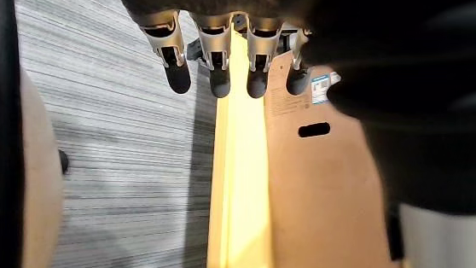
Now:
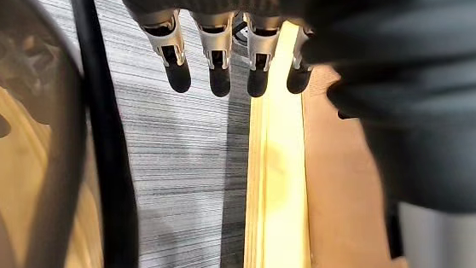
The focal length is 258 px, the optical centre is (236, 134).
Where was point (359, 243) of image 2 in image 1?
[321, 259]
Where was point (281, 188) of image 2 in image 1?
[247, 205]
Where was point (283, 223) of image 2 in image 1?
[248, 241]
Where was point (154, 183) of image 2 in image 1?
[112, 200]
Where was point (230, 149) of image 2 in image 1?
[196, 167]
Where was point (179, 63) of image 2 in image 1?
on the gripper
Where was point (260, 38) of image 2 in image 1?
on the gripper
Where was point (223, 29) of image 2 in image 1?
on the gripper
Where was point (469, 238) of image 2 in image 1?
on the gripper
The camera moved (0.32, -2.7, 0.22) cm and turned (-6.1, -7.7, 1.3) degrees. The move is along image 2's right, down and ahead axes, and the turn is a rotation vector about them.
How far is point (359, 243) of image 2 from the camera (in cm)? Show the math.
In image 1: (321, 259)
Lens distortion: small
Corrected for the turn = (321, 259) rotated by (6.1, 7.7, -1.3) degrees = (359, 230)
Shift in y = 230 − 243 = -13 px
Pixels from centre = 230 − 134 = 96 px
Depth = (focal length × move down − pixels from centre × move ahead) ÷ shift = (258 × (-2.7) − 96 × 0.22) ÷ (-13) = (-696.6 − 21.12) ÷ (-13) = -717.72 ÷ (-13) = 55.2 cm
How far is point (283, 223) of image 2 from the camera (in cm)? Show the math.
In image 1: (248, 241)
Lens distortion: small
Corrected for the turn = (248, 241) rotated by (6.1, 7.7, -1.3) degrees = (284, 211)
Shift in y = 211 − 223 = -12 px
Pixels from centre = 211 − 134 = 77 px
Depth = (focal length × move down − pixels from centre × move ahead) ÷ shift = (258 × (-2.7) − 77 × 0.22) ÷ (-12) = (-696.6 − 16.94) ÷ (-12) = -713.54 ÷ (-12) = 59.5 cm
